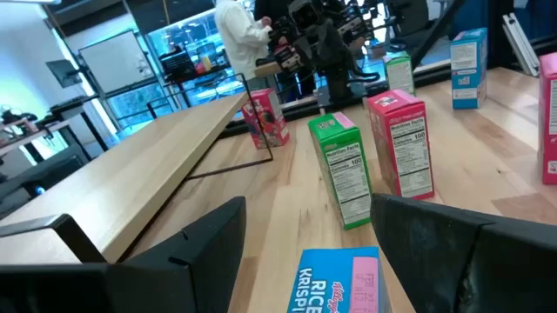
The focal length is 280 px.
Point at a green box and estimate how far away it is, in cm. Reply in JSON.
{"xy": [335, 133], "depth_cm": 29.7}
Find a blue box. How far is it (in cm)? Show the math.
Pixel: (468, 46)
Edge pixels: (469, 30), (469, 108)
Apparent span = 108 − 30 = 78 px
Actual span ≈ 13.3 cm
Distance from the camera = focal length × actual span ÷ apparent span = 280 × 13.3 ÷ 78 = 47.7 cm
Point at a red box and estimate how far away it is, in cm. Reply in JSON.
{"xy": [397, 109], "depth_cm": 29.9}
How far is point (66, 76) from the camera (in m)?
3.919
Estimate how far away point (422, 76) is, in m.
0.708
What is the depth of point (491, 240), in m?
0.054
